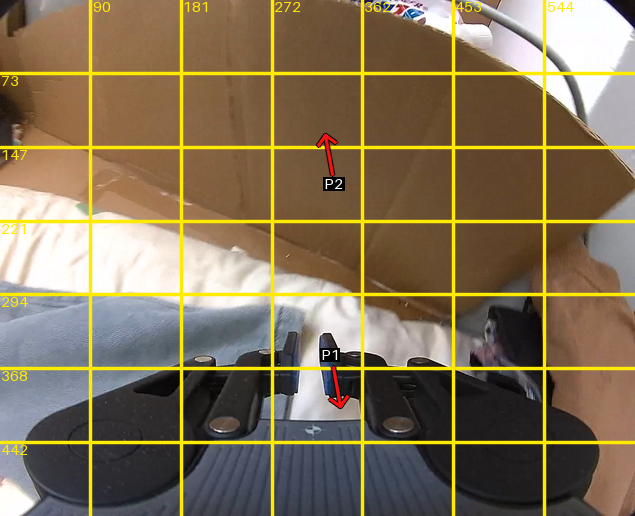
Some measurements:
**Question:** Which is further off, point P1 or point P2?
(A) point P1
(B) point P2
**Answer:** A

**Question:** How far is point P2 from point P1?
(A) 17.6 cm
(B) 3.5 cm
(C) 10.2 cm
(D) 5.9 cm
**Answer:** A

